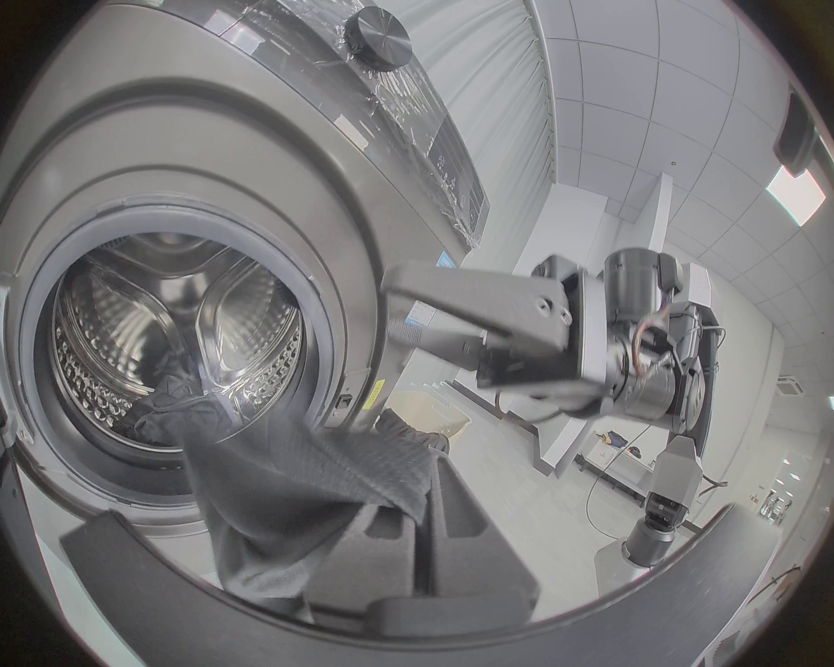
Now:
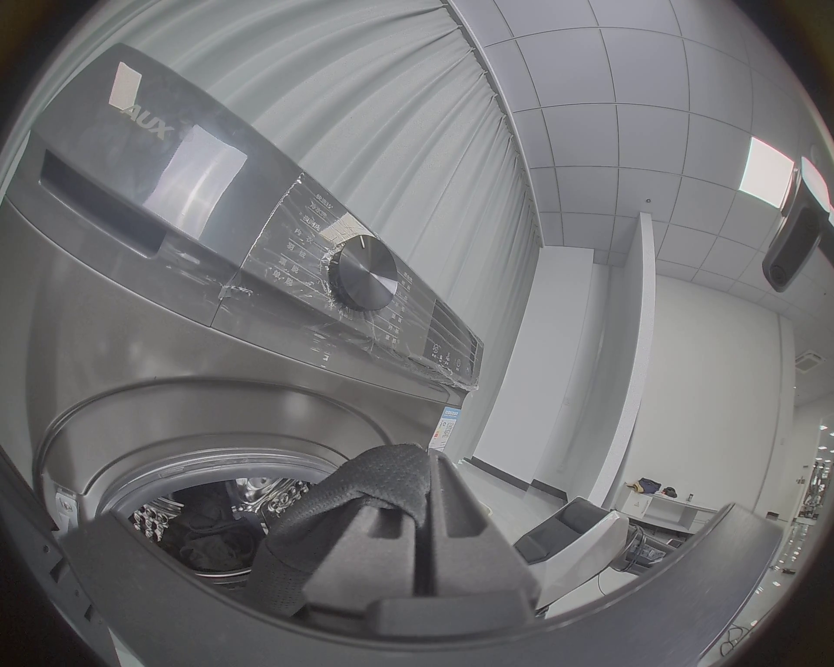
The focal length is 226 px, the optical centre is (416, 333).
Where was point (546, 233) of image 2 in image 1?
[561, 169]
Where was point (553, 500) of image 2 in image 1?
[525, 433]
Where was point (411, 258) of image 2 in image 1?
hidden
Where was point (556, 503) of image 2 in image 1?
[528, 437]
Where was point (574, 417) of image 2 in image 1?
hidden
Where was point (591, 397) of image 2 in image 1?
hidden
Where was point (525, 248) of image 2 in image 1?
[537, 178]
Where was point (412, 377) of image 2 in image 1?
[412, 179]
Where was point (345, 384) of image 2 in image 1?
[336, 140]
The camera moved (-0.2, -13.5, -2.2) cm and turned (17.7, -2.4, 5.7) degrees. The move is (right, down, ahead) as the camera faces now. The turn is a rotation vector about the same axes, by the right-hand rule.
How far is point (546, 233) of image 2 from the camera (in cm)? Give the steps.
In image 1: (561, 169)
Lens distortion: too large to triangulate
Depth ≈ 256.1 cm
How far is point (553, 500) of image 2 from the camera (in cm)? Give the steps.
In image 1: (525, 433)
Lens distortion: too large to triangulate
Depth ≈ 174.2 cm
